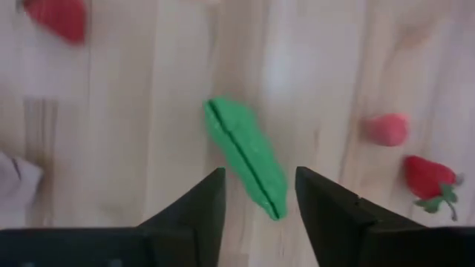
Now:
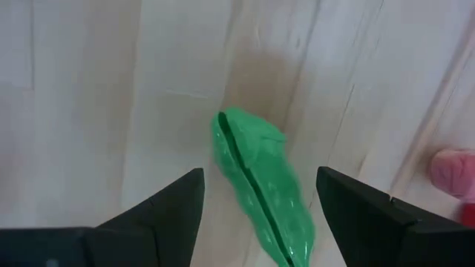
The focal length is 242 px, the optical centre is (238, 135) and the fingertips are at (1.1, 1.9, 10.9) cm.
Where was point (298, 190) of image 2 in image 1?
[272, 151]
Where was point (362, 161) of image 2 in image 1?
[318, 133]
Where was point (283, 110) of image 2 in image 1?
[253, 96]
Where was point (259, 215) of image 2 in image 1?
[248, 175]
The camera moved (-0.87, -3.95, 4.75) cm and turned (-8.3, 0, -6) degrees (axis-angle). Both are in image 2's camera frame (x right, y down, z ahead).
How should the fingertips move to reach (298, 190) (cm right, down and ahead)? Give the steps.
Same point in image 1: (272, 151)
Lens distortion: small
With the camera's turn undone = (272, 151) rotated by (8.3, 0, 6) degrees = (272, 119)
Parallax in y = 119 - 190 = -71 px
Pixels from centre = 119 - 135 = -16 px
Depth = (focal length × move down - pixels from centre × move ahead) / parallax = (242 × (-3.95) - (-16) × 4.75) / (-71) = (-955.9 - (-76)) / (-71) = -879.9 / (-71) = 12.4 cm
Right of the camera = (x - centre x) × depth / focal length = (298 - 238) × 12.4 / 242 = 3.1 cm
Down from the camera = (y - centre y) × depth / focal length = (190 - 135) × 12.4 / 242 = 2.8 cm
Offset = (right, down, depth) - fingertips = (3.1, 2.8, 12.4) - (1.1, 1.9, 10.9) = (2.0, 0.9, 1.5) cm
Between the fingers? maybe
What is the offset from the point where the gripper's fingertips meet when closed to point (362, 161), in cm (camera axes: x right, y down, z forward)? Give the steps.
Same point in image 1: (318, 133)
Lens distortion: small
With the camera's turn undone = (318, 133) rotated by (8.3, 0, 6) degrees = (320, 106)
Parallax in y = 106 - 161 = -55 px
Pixels from centre = 106 - 135 = -29 px
Depth = (focal length × move down - pixels from centre × move ahead) / parallax = (242 × (-3.95) - (-29) × 4.75) / (-55) = (-955.9 - (-137.75)) / (-55) = -818.15 / (-55) = 14.9 cm
Right of the camera = (x - centre x) × depth / focal length = (362 - 238) × 14.9 / 242 = 7.6 cm
Down from the camera = (y - centre y) × depth / focal length = (161 - 135) × 14.9 / 242 = 1.6 cm
Offset = (right, down, depth) - fingertips = (7.6, 1.6, 14.9) - (1.1, 1.9, 10.9) = (6.5, -0.3, 4.0) cm
Between the fingers? no
